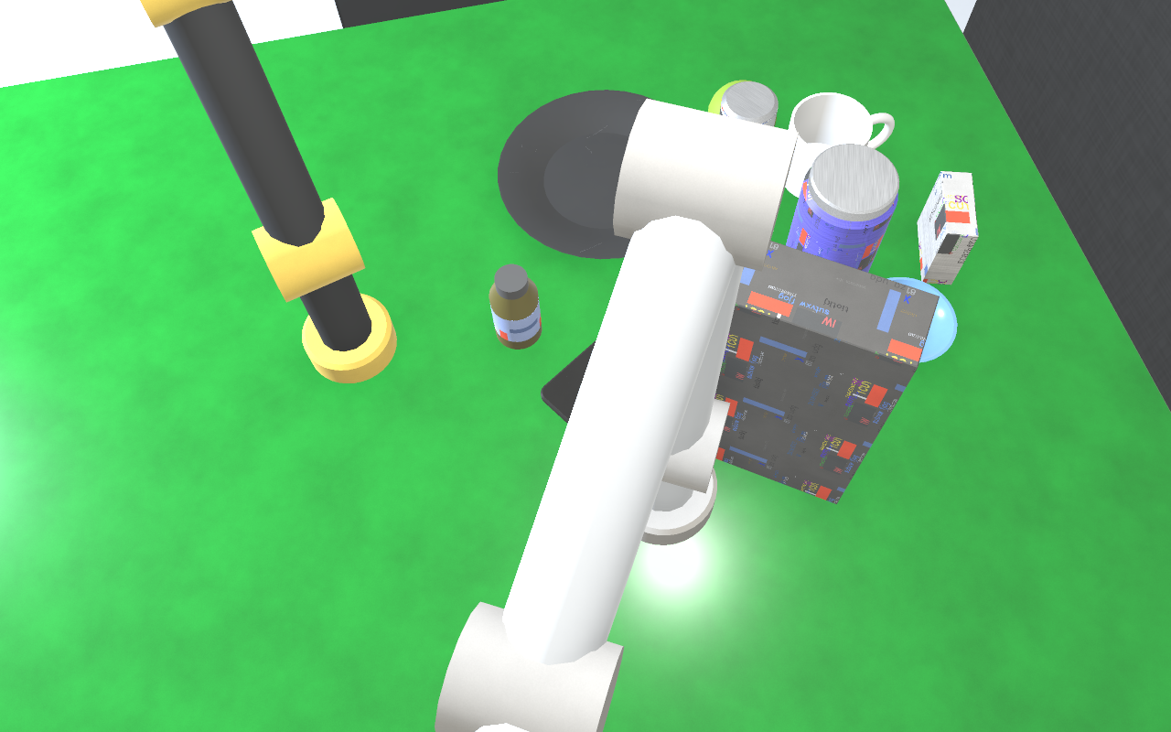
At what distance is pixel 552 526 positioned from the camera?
1.625 ft

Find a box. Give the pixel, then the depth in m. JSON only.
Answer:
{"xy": [816, 367], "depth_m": 0.707}

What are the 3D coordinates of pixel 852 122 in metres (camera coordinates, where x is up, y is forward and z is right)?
(0.250, 1.026, 0.273)

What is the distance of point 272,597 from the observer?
33.81 inches

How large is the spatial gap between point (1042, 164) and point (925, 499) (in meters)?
0.637

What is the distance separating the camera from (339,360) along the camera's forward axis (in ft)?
3.037

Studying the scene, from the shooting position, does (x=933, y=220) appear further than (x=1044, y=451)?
Yes

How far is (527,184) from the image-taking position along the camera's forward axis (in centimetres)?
104.8

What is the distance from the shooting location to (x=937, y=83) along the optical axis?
3.659 feet

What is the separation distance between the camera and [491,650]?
0.492 m

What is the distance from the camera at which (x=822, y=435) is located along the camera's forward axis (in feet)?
2.587

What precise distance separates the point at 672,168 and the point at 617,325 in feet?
0.263

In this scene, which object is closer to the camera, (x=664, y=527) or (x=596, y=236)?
(x=664, y=527)

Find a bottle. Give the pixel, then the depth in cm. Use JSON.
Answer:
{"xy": [515, 307], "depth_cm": 90.7}

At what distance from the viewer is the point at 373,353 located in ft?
3.050

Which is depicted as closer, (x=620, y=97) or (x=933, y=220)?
(x=933, y=220)

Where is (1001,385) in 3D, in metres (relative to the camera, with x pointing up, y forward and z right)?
(-0.018, 0.940, 0.391)

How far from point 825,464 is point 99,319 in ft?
2.337

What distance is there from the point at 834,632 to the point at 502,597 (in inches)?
11.06
